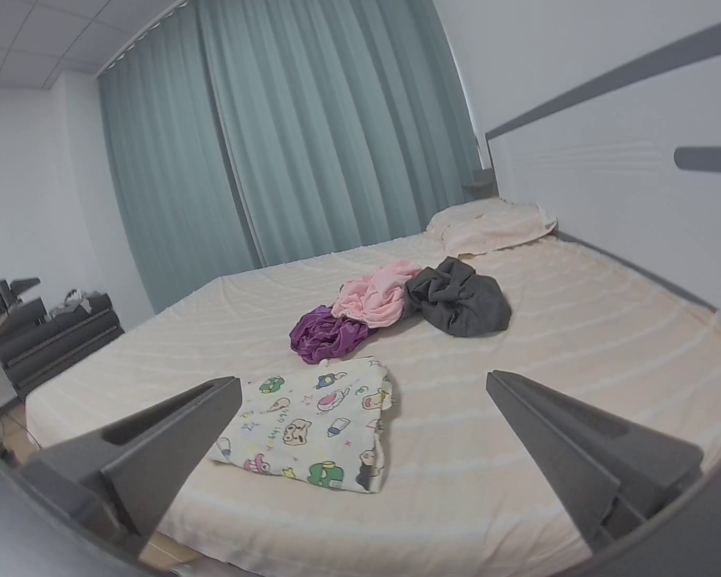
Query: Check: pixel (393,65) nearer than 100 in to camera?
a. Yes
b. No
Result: a. Yes
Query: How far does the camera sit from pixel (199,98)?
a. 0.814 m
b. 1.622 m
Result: b. 1.622 m
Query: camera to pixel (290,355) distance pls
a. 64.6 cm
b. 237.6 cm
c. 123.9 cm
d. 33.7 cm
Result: a. 64.6 cm
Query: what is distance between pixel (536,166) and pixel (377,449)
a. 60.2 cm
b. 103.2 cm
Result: b. 103.2 cm
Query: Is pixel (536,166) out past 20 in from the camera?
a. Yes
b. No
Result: a. Yes
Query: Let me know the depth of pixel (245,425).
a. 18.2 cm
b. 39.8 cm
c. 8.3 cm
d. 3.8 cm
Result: b. 39.8 cm
